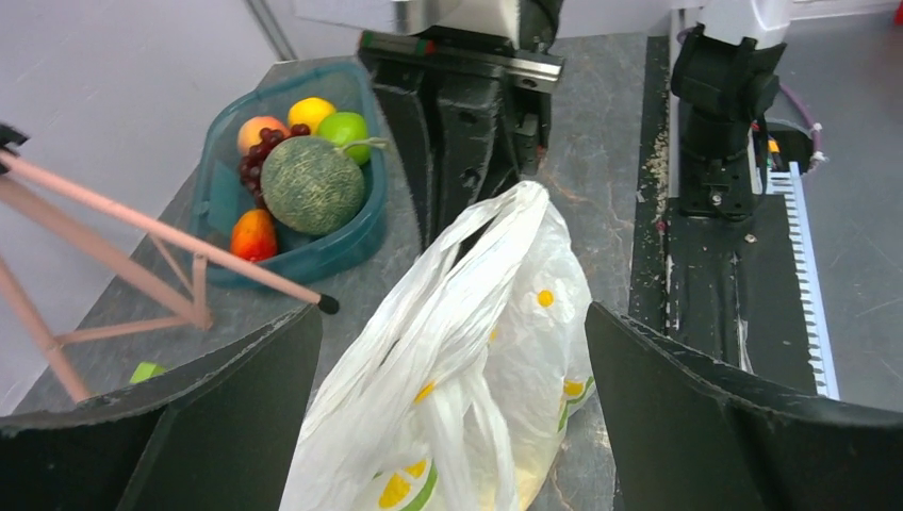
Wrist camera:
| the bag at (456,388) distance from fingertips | 5 cm |
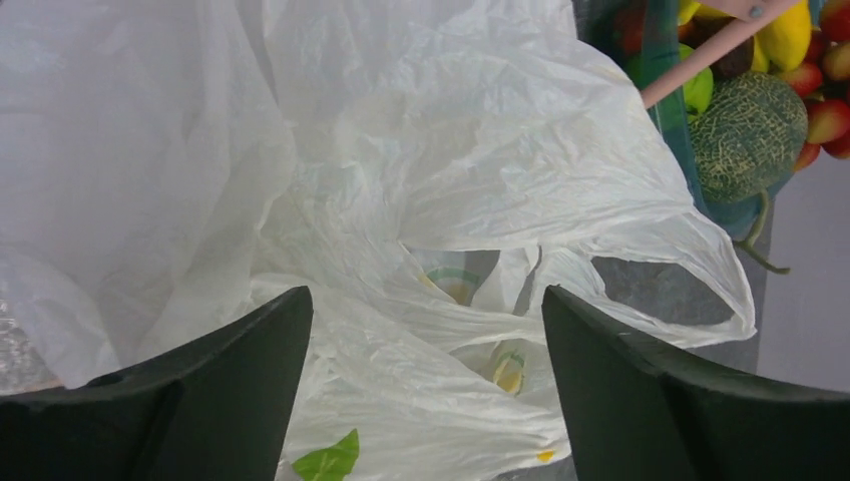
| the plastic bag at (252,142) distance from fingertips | 8 cm |
